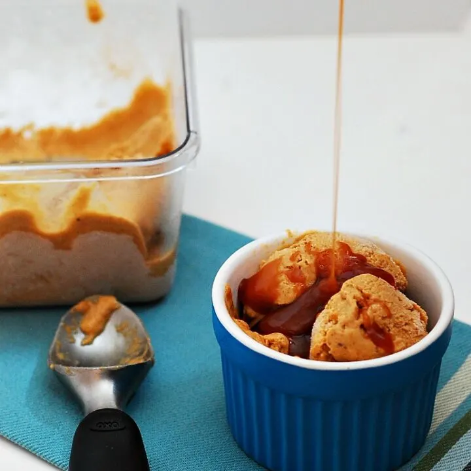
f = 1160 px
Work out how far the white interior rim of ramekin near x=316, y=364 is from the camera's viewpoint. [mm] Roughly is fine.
411 mm
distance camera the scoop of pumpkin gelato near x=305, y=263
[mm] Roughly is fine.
454 mm
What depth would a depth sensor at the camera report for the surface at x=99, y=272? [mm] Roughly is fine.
547 mm
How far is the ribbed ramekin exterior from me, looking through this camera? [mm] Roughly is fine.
425 mm
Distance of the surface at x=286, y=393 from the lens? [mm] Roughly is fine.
425 mm
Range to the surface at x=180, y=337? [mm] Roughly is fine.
528 mm
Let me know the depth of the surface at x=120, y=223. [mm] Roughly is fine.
536 mm
